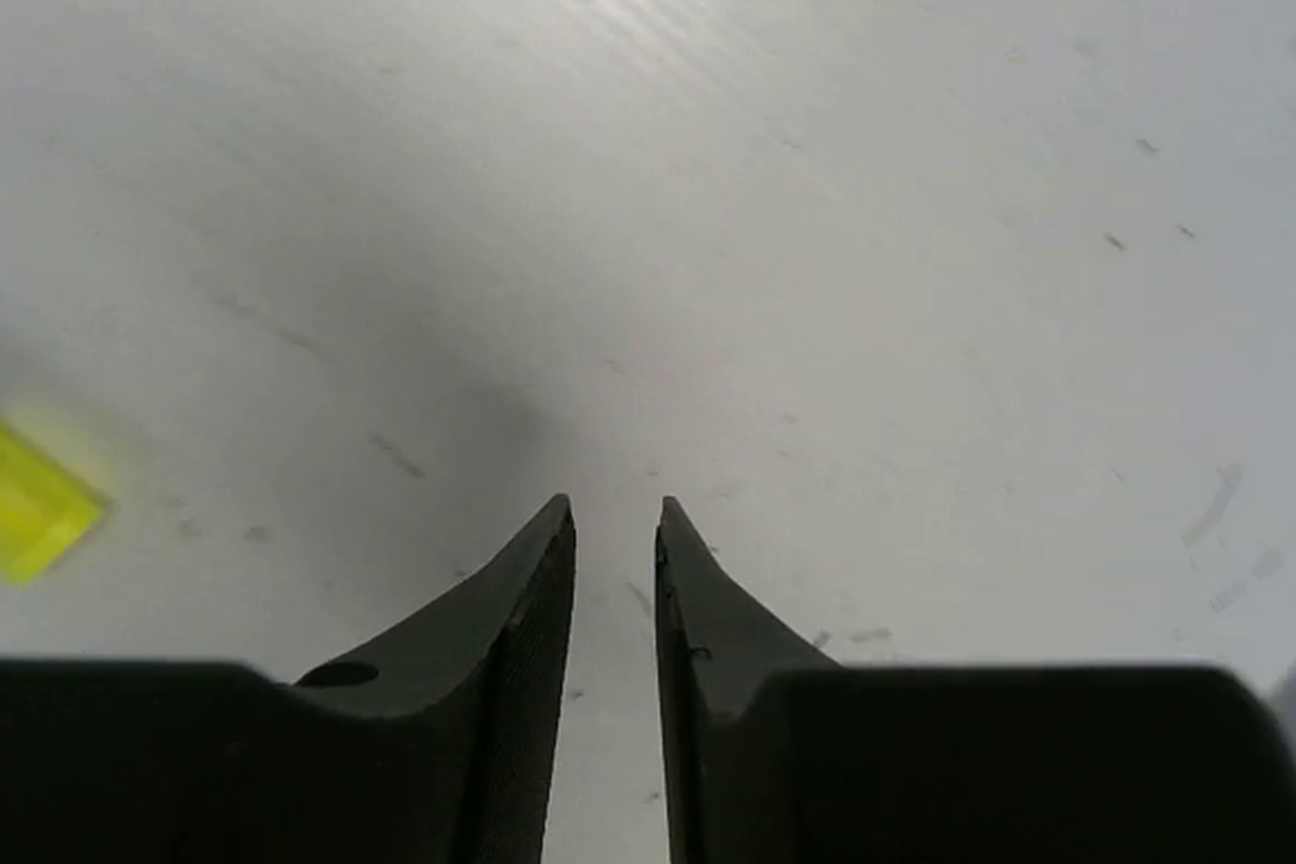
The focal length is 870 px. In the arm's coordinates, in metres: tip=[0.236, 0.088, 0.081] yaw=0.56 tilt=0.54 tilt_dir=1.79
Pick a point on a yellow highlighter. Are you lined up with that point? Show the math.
Yellow highlighter: at (16, 510)
Spot straight below the gripper: (568, 379)
Gap right in the image ≈ -0.122 m
Gap up in the image ≈ -0.018 m
Image right, in the arm's axes = (cos(yaw), sin(yaw)) = (cos(0.56), sin(0.56)) = (0.847, 0.531)
Image up, in the arm's axes = (-sin(yaw), cos(yaw)) = (-0.531, 0.847)
Move = gap right · image right + gap up · image up = -0.122 · (0.847, 0.531) + (-0.018) · (-0.531, 0.847) = (-0.094, -0.080) m
New position = tip + move = (0.236, 0.088) + (-0.094, -0.080) = (0.142, 0.008) m
Distance to move = √((-0.094)² + (-0.080)²) = 0.123 m
Lined up (within 0.02 m)? 0.123 ≥ 0.02, so no
